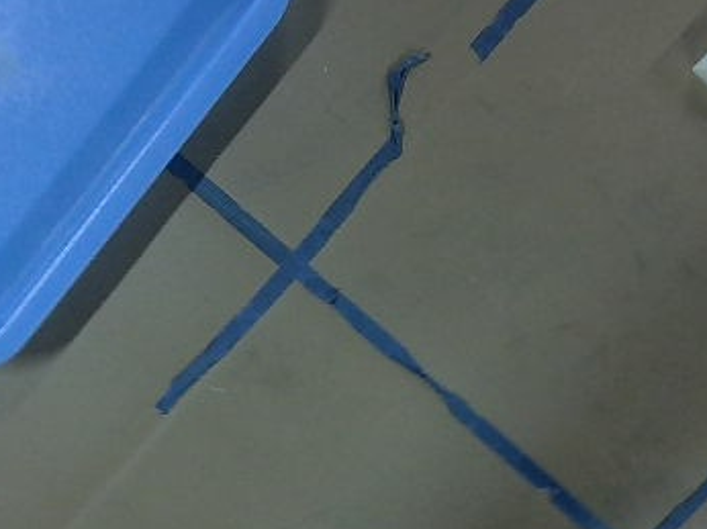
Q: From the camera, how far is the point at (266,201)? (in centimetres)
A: 47.1
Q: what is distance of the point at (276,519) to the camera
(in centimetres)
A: 49.1
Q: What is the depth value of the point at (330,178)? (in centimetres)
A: 47.2
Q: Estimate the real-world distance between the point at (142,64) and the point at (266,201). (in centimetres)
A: 9.0
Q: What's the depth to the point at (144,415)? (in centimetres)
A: 48.0
